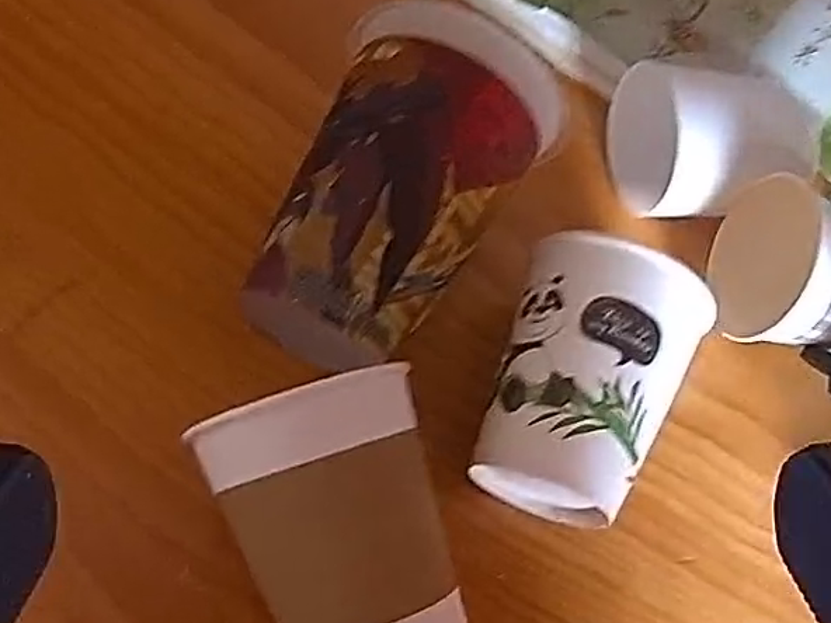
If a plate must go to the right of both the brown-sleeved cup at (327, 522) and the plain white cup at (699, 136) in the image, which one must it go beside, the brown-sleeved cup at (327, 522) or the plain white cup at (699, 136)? the plain white cup
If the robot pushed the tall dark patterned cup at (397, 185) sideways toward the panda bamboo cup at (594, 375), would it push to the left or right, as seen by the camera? right
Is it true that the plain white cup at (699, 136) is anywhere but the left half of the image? yes
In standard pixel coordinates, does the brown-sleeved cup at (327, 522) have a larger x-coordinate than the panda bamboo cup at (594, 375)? no
